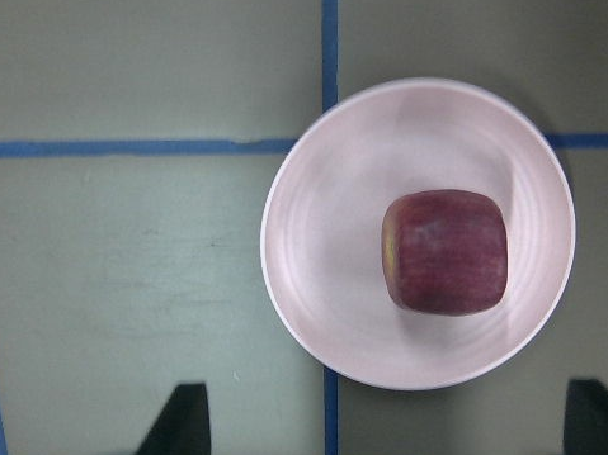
please estimate depth for the point at (38, 247)
(in meters) Answer in a sentence.
Seen from the camera, the point at (38, 247) lies at a depth of 0.405 m.
please estimate depth for the point at (485, 71)
(in meters) Answer in a sentence.
Seen from the camera, the point at (485, 71) lies at a depth of 0.368 m.
please estimate depth for the point at (555, 176)
(in meters) Answer in a sentence.
Seen from the camera, the point at (555, 176) lies at a depth of 0.359 m.
please estimate depth for the point at (373, 371)
(in meters) Answer in a sentence.
Seen from the camera, the point at (373, 371) lies at a depth of 0.394 m.
please estimate depth for the point at (137, 131)
(in meters) Answer in a sentence.
Seen from the camera, the point at (137, 131) lies at a depth of 0.385 m.
please estimate depth for the point at (357, 107)
(in meters) Answer in a sentence.
Seen from the camera, the point at (357, 107) lies at a depth of 0.355 m.
Compute the depth of the point at (59, 58) in camera coordinates. (in meters) Answer in a sentence.
The camera's distance to the point at (59, 58) comes out to 0.376 m.
